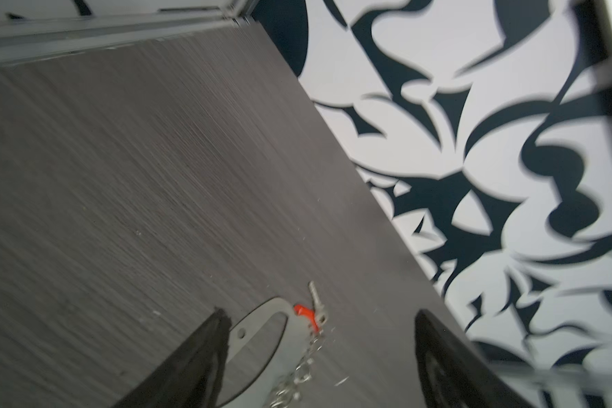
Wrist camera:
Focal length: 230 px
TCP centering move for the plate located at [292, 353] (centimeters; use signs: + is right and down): -2.9, +18.2
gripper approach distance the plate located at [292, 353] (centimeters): 9.6
